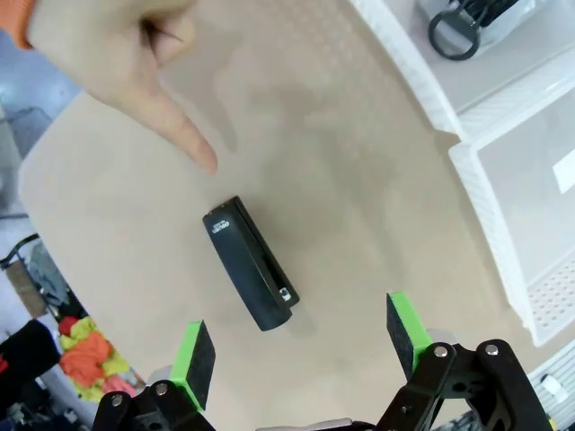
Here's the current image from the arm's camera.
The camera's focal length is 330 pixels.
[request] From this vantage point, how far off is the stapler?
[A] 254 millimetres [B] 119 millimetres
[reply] [A]
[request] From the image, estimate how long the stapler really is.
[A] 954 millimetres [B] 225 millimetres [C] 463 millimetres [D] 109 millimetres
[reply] [D]
